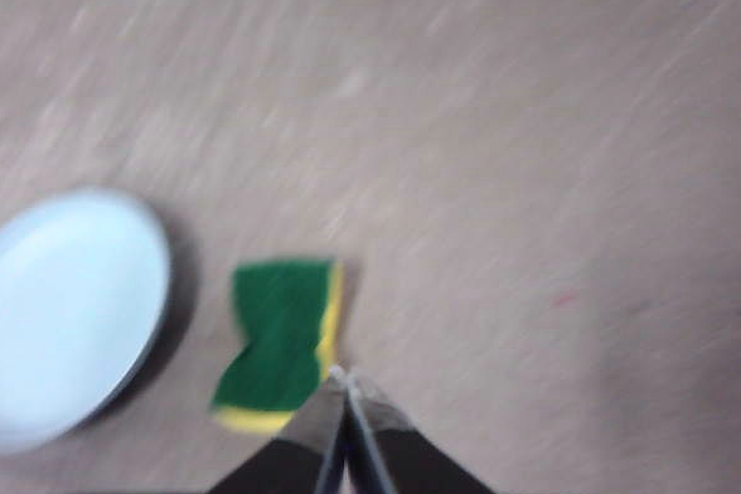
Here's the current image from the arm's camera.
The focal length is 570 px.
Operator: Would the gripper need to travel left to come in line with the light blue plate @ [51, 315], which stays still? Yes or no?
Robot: Yes
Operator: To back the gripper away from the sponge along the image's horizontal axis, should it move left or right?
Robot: Right
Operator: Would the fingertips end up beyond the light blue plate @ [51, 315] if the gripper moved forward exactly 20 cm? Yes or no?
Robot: No
